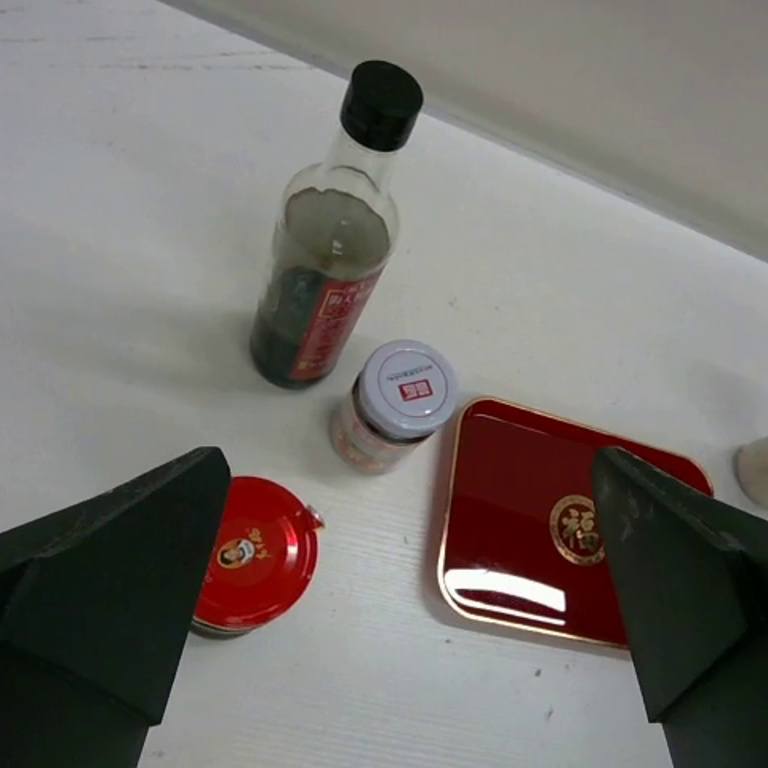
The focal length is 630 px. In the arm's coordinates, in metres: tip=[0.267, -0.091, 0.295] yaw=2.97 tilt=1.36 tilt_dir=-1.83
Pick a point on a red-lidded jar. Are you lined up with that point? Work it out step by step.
Red-lidded jar: pixel (263, 564)
Going straight down, the gripper lands at: (287, 574)
Gap right in the image ~ -0.011 m
Gap up in the image ~ 0.004 m
Image right, in the arm's axes = (cos(yaw), sin(yaw)) = (cos(2.97), sin(2.97)) = (-0.985, 0.171)
Image up, in the arm's axes = (-sin(yaw), cos(yaw)) = (-0.171, -0.985)
Move = gap right * image right + gap up * image up = -0.011 * (-0.985, 0.171) + 0.004 * (-0.171, -0.985) = (0.010, -0.006) m
Goal = tip + move = (0.267, -0.091) + (0.010, -0.006) = (0.277, -0.097) m
Length of the move = sqrt(0.010**2 + (-0.006)**2) = 0.012 m
Lined up (within 0.02 m)? 0.012 < 0.02, so yes
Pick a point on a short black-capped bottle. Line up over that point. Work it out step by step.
Short black-capped bottle: pixel (336, 228)
Going straight down, the gripper lands at: (287, 574)
Gap right in the image ~ -0.002 m
Gap up in the image ~ 0.156 m
Image right, in the arm's axes = (cos(yaw), sin(yaw)) = (cos(2.97), sin(2.97)) = (-0.985, 0.171)
Image up, in the arm's axes = (-sin(yaw), cos(yaw)) = (-0.171, -0.985)
Move = gap right * image right + gap up * image up = -0.002 * (-0.985, 0.171) + 0.156 * (-0.171, -0.985) = (-0.025, -0.154) m
Goal = tip + move = (0.267, -0.091) + (-0.025, -0.154) = (0.242, -0.245) m
Length of the move = sqrt((-0.025)**2 + (-0.154)**2) = 0.156 m
Already lined up (within 0.02 m)? 0.156 >= 0.02, so no
